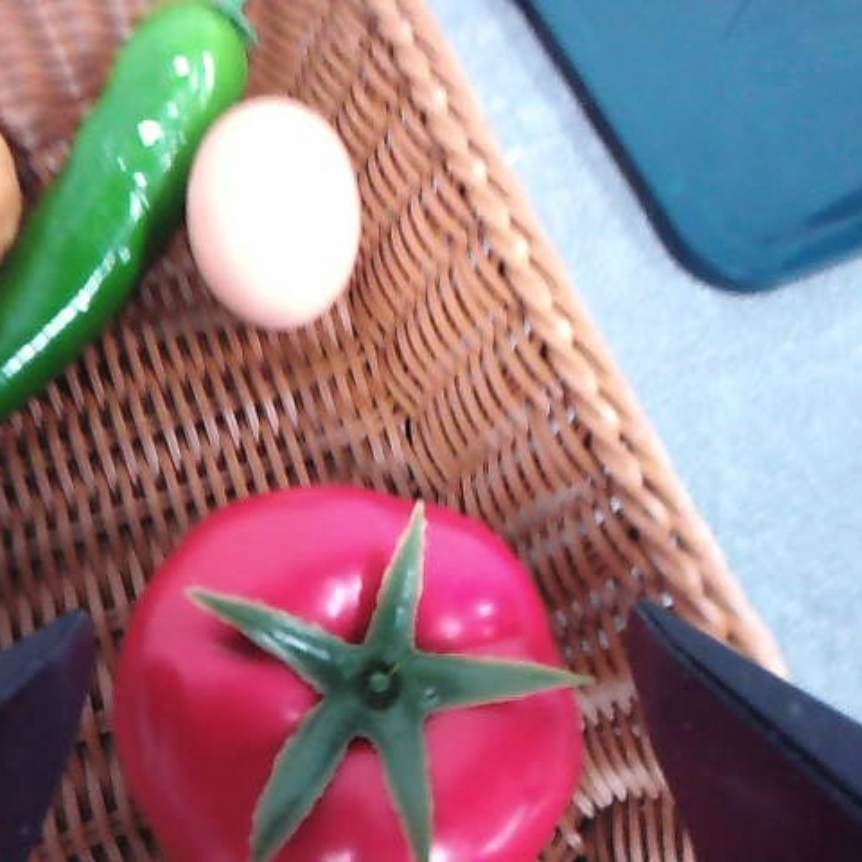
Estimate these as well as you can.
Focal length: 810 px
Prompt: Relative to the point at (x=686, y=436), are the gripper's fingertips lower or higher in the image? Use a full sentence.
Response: The gripper's fingertips are lower in the image.

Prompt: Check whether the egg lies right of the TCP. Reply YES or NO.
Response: NO

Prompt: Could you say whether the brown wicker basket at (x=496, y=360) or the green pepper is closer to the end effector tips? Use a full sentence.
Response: Measured against the brown wicker basket and the green pepper, the gripper tips sit closer to the brown wicker basket.

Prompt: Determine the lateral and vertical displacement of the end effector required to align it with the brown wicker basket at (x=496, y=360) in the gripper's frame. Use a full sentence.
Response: The alignment correction needed for the brown wicker basket at (x=496, y=360) in the gripper's frame is 0.029 metres to the right and 0.021 metres up.

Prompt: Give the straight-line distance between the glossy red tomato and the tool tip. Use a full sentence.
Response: The glossy red tomato is located 0.011 metres from the end effector's fingertips.

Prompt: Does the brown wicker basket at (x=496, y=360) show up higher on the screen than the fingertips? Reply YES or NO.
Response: YES.

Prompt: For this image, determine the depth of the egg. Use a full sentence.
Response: The estimated depth of the egg from the camera is 0.196 metres.

